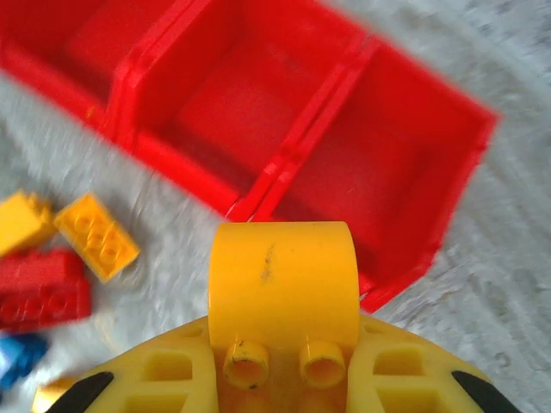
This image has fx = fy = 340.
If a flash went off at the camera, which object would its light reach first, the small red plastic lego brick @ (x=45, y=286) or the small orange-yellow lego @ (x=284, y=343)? the small orange-yellow lego
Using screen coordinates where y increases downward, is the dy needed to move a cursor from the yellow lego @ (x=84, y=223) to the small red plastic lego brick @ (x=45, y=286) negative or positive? positive
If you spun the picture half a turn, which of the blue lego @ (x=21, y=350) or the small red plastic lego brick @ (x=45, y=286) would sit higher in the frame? the blue lego
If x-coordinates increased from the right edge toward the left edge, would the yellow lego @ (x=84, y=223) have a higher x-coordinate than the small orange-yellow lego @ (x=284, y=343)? yes
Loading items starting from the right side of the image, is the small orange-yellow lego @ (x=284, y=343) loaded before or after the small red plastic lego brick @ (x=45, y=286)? before
